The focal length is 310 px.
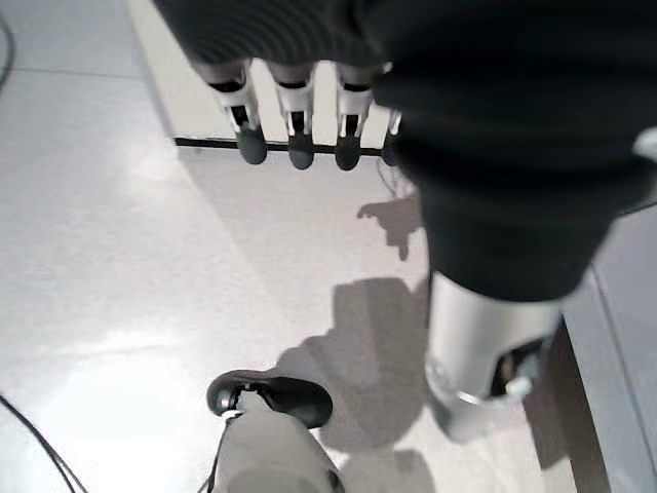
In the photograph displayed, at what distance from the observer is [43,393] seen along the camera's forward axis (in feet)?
1.431

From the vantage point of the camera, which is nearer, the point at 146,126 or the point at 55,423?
the point at 55,423

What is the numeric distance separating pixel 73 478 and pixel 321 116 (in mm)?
629

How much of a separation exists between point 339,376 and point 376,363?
6.5 centimetres

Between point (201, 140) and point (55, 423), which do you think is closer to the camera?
point (55, 423)

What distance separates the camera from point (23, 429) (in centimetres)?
41.8

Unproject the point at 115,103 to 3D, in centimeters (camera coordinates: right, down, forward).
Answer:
(-38.7, -31.2, 59.6)

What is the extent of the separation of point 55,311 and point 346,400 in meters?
0.450

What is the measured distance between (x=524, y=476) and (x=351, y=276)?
0.405m

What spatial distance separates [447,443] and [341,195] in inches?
17.80

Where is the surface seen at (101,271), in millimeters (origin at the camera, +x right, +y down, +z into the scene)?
(-346, 0, 497)

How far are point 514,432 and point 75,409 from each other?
2.139ft

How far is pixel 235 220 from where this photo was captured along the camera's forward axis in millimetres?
558

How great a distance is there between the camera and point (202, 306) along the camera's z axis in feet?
1.651

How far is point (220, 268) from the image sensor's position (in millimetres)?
527

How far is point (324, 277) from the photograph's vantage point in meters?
0.550

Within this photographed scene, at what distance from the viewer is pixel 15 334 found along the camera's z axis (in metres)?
0.454

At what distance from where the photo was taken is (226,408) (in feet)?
1.373

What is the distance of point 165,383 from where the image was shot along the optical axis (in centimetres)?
46.3

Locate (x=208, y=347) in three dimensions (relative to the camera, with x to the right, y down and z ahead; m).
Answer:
(-0.176, 0.116, 0.486)
